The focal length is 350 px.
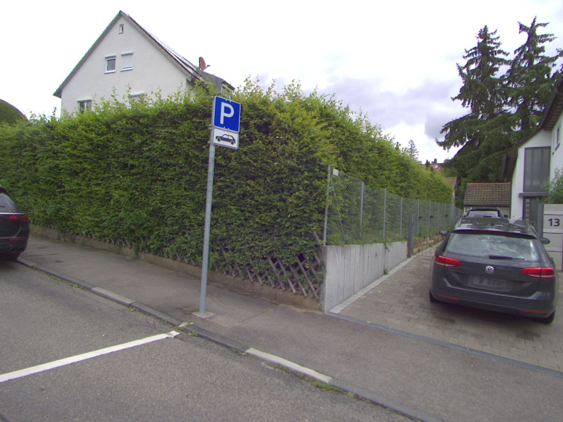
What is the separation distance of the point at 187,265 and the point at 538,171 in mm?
19787

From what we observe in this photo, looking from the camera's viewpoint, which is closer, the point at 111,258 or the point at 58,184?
the point at 111,258

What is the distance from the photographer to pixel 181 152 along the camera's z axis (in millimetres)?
6773

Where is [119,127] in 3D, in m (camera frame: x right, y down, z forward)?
(-3.53, -1.76, 7.67)

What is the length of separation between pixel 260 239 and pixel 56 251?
542 cm

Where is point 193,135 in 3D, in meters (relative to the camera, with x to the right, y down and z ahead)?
(-1.66, -1.36, 6.61)

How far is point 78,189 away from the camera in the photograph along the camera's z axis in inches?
339

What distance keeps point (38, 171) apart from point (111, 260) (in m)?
4.23

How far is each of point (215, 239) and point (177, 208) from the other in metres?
1.11

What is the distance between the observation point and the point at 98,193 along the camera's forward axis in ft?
26.8

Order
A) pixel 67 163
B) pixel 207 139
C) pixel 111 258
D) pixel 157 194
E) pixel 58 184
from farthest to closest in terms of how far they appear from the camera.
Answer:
pixel 58 184 → pixel 67 163 → pixel 111 258 → pixel 157 194 → pixel 207 139

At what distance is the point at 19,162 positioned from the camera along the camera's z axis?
10.1 m

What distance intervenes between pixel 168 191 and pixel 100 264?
2.07 metres

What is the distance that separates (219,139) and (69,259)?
15.6 ft

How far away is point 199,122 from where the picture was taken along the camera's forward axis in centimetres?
645

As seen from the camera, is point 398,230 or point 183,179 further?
point 398,230

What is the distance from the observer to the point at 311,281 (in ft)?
17.8

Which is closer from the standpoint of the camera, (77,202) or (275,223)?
(275,223)

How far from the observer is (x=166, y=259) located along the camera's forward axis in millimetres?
7295

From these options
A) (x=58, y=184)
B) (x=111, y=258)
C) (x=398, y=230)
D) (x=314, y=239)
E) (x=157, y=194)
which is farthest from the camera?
(x=398, y=230)

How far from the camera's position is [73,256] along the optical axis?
25.4ft

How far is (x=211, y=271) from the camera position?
6.56 m

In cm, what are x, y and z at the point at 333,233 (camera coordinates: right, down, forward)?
(90, 38, 605)
